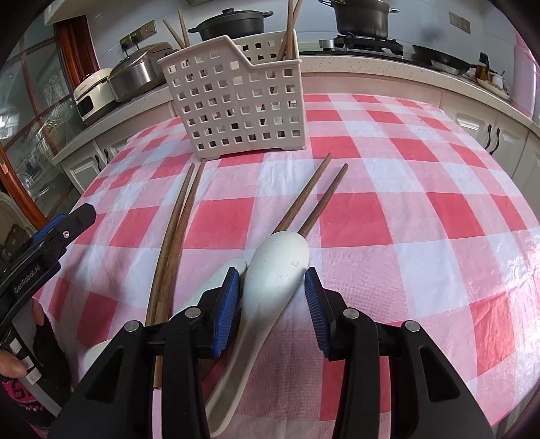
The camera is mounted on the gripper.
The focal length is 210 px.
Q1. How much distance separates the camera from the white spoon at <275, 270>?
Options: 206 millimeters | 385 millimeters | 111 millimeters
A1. 111 millimeters

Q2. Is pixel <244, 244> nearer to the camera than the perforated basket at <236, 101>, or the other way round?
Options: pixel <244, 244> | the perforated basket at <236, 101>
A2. pixel <244, 244>

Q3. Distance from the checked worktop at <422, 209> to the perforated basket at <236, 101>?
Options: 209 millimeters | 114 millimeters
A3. 209 millimeters

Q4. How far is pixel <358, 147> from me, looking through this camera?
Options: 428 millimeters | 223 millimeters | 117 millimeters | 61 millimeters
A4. 223 millimeters

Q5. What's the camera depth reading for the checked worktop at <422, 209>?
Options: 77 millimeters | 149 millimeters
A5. 149 millimeters

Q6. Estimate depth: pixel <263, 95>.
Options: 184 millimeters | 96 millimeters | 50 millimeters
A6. 184 millimeters

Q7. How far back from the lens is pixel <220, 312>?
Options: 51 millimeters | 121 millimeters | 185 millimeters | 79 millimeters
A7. 79 millimeters

